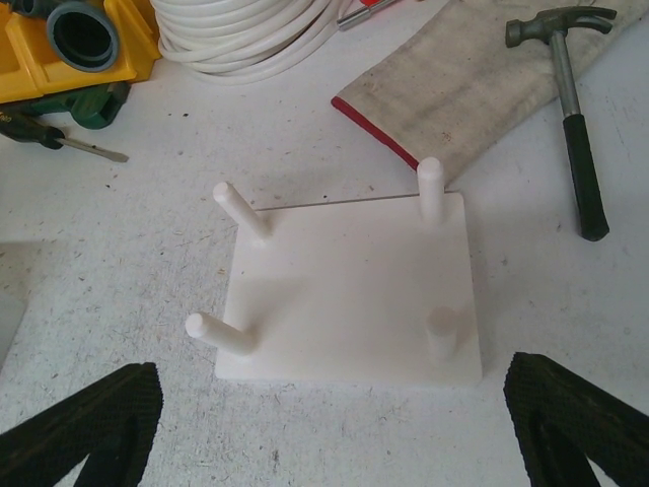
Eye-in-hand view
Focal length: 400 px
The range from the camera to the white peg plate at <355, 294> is 24.8 centimeters.
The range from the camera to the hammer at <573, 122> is 24.5 centimeters.
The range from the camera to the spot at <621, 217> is 23.6 centimeters.
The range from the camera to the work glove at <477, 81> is 28.5 centimeters.
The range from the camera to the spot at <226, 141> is 35.4 centimeters.
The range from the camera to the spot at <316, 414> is 23.3 centimeters.
